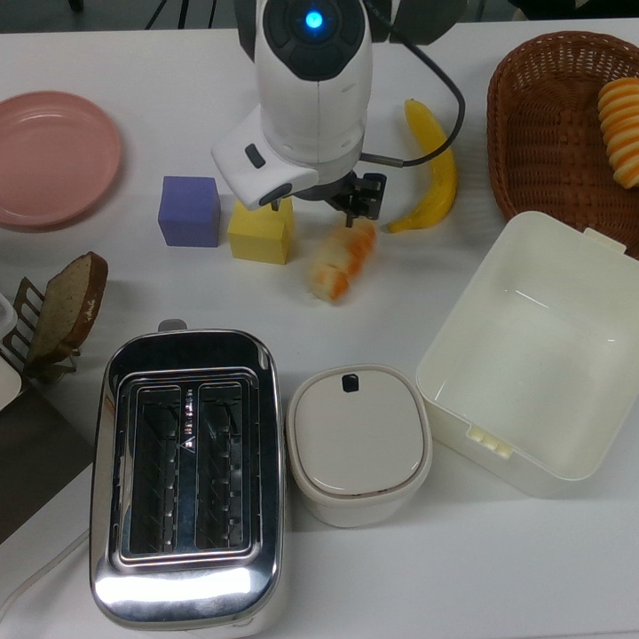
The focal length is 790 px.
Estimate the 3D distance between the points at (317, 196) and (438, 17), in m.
0.20
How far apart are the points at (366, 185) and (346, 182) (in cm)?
3.4
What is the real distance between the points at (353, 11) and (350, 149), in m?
0.14
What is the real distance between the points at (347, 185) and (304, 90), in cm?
22.3
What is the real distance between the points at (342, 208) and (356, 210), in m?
0.02
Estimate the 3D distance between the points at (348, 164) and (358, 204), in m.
0.14
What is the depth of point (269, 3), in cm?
52.5
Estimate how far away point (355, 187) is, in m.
0.77
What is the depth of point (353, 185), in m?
0.77
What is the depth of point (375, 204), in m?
0.78
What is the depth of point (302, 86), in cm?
53.3
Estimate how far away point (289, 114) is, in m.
0.56
